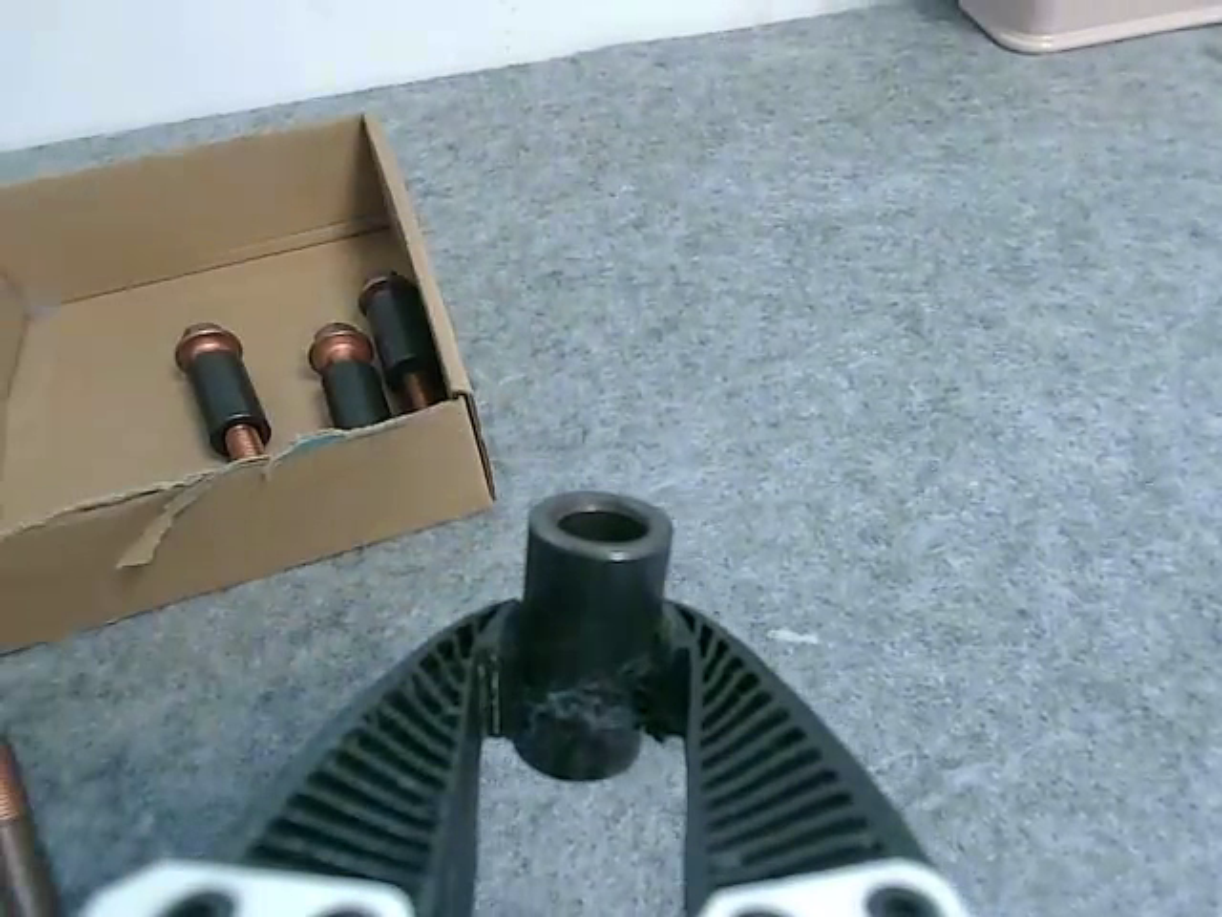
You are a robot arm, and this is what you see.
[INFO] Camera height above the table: 8.5 inches
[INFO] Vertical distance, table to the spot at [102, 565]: 1.1 inches
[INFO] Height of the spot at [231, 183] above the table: 1.4 inches
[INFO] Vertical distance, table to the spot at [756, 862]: 5.1 inches
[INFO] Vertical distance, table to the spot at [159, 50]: 1.2 inches
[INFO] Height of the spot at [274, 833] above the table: 5.3 inches
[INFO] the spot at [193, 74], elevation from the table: 0.7 inches
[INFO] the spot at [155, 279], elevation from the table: 0.0 inches
